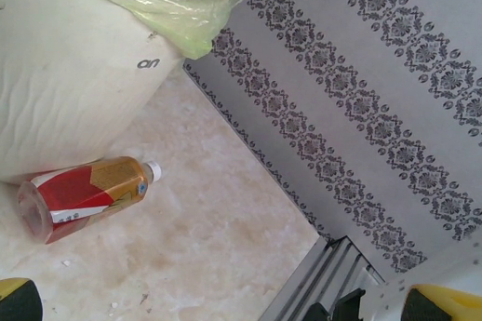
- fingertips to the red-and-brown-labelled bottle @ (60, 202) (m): 0.333
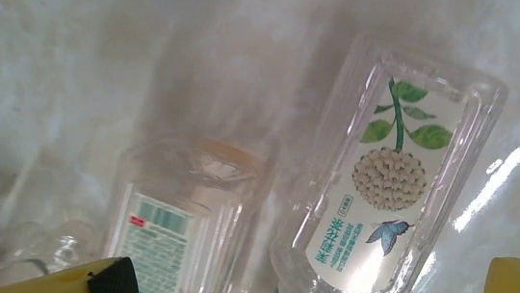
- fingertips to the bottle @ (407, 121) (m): 0.062
